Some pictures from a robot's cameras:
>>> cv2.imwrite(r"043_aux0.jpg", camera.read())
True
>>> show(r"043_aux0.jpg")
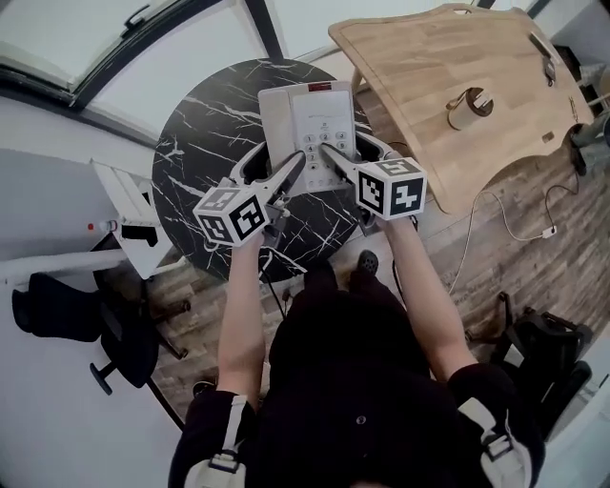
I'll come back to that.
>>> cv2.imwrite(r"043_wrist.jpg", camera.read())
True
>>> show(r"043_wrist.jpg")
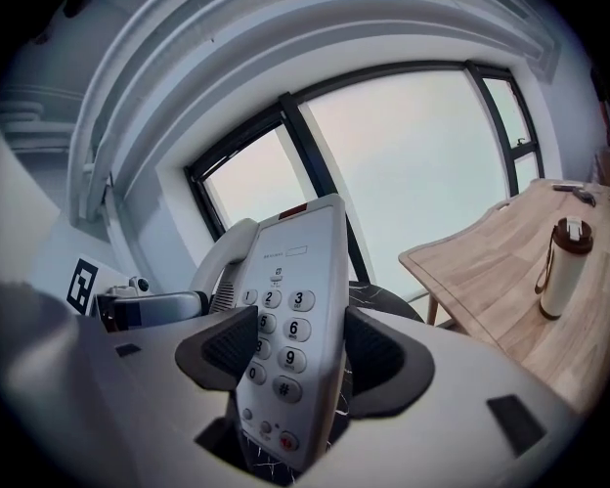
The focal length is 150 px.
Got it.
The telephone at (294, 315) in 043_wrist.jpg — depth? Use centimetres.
Approximately 7.3 cm
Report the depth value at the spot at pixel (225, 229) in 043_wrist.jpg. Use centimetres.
Approximately 109.6 cm
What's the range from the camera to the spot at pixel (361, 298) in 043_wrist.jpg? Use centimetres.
Approximately 50.1 cm
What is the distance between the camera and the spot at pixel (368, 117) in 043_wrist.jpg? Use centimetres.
Approximately 71.9 cm
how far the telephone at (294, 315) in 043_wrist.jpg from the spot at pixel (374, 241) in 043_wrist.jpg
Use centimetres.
Approximately 101.4 cm
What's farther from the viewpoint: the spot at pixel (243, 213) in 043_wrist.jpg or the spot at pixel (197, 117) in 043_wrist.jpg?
The spot at pixel (243, 213) in 043_wrist.jpg
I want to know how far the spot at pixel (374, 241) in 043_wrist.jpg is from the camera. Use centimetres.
Approximately 96.2 cm
